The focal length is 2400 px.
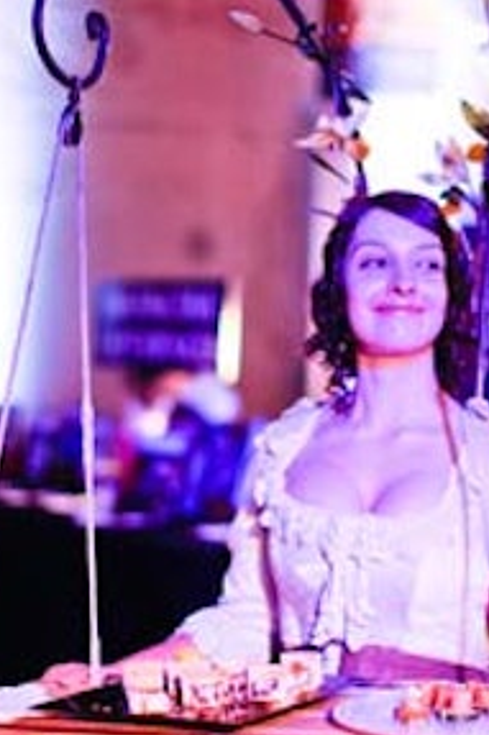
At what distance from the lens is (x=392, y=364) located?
3583 mm

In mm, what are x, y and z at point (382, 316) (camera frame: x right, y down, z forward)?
(204, -75, 3540)

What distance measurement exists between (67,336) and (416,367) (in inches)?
358

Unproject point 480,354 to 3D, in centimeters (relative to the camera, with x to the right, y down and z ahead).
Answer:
(36, -2, 372)

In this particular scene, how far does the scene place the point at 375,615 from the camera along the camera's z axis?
11.4ft

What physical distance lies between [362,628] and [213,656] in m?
0.29

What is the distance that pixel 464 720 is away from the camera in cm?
311

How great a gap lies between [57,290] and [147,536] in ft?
18.2

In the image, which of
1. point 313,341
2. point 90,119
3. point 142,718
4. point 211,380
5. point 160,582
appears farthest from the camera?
point 90,119

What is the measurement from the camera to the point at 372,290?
3.54 meters

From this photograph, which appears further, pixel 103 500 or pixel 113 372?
pixel 113 372

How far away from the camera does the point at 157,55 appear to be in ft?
42.3

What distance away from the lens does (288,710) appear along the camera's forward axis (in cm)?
320

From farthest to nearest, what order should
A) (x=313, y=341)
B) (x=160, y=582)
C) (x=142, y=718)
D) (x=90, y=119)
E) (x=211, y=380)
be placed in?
(x=90, y=119) > (x=211, y=380) > (x=160, y=582) > (x=313, y=341) > (x=142, y=718)

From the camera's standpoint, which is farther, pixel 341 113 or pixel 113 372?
pixel 113 372

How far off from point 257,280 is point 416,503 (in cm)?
990

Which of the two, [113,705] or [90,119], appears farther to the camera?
[90,119]

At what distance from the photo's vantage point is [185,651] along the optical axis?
11.9 ft

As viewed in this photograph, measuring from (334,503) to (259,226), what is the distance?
9787 mm

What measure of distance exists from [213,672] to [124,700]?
13 centimetres

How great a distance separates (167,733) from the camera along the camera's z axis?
122 inches

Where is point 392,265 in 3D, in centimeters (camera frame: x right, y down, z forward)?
(22, -15, 354)

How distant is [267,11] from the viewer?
12767 mm
